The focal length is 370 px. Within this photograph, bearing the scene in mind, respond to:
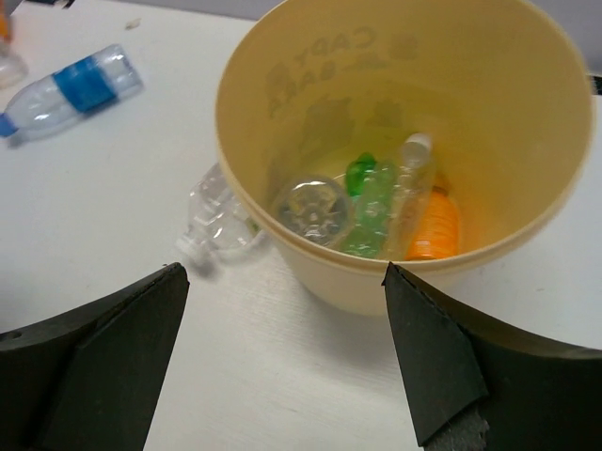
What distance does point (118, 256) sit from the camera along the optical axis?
1.579ft

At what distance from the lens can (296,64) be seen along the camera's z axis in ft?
1.053

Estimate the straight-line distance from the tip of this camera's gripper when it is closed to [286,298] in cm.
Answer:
29.3

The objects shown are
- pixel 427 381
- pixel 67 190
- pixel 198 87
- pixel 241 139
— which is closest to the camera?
pixel 427 381

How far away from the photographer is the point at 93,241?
1.619ft

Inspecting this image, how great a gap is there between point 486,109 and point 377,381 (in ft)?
0.941

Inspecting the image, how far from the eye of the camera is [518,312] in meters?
0.401

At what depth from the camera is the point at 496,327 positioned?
8.4 centimetres

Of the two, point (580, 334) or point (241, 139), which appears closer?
point (241, 139)

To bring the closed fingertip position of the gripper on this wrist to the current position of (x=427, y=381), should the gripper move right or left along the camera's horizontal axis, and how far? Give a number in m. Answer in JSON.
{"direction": "right", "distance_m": 0.041}

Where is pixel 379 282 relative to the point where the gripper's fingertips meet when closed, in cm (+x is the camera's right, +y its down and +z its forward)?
(5.2, 1.3, 6.4)

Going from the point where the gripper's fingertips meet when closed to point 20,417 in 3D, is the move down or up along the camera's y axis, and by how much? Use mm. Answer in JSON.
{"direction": "down", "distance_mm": 16}

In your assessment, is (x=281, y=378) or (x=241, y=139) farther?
(x=281, y=378)

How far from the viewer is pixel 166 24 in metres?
0.645

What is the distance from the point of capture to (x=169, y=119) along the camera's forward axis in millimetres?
561

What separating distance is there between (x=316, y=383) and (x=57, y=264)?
373mm

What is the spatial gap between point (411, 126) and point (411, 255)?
14.4 cm

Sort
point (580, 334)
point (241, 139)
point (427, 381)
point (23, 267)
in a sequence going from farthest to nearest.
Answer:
point (23, 267) > point (580, 334) > point (241, 139) > point (427, 381)

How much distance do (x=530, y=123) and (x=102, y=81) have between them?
0.562 m

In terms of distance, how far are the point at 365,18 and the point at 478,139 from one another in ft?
0.501

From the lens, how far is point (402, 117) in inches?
15.96

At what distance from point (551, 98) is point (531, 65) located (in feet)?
0.105

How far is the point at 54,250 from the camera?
49.6 cm

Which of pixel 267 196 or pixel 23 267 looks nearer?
pixel 267 196

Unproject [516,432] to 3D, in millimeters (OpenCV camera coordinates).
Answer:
(37, 35, 62)

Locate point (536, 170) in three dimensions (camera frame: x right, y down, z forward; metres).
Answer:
(0.167, -0.043, 0.259)

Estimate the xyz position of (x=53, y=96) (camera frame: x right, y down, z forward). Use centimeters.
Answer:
(-37.2, -20.2, 54.5)
